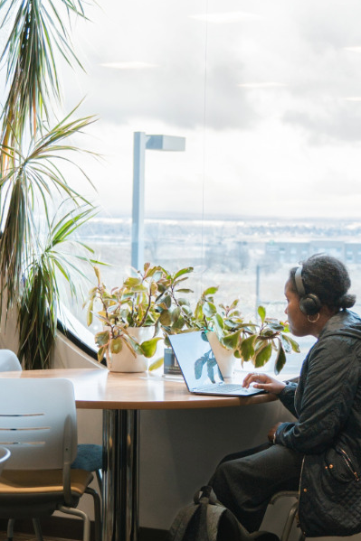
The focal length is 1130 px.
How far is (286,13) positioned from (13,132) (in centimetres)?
135

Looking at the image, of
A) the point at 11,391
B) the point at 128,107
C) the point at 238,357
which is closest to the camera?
the point at 11,391

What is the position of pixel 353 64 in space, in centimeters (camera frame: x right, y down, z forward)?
(76, -91, 492)

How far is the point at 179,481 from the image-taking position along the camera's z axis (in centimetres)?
506

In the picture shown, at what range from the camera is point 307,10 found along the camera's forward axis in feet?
16.5

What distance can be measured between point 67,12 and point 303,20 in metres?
1.18

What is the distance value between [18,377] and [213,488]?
2.88 ft

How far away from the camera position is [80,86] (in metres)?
5.63

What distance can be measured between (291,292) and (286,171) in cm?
101

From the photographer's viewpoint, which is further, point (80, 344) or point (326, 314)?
point (80, 344)

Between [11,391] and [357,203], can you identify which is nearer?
[11,391]

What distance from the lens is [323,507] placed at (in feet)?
12.7

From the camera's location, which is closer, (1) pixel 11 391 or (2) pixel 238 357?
(1) pixel 11 391

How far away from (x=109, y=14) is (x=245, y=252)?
53.6 inches

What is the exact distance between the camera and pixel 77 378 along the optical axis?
15.1ft

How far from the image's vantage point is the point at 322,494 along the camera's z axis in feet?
12.8

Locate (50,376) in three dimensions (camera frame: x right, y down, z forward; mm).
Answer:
(-534, 435, 4704)

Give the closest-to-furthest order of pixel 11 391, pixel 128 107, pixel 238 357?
pixel 11 391 → pixel 238 357 → pixel 128 107

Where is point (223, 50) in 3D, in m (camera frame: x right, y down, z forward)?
(0.20, -1.02, 5.21)

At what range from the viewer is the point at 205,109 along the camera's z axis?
17.3 feet

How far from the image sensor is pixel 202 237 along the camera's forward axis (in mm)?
5309

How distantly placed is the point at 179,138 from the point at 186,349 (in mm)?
1307

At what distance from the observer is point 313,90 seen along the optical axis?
502 centimetres
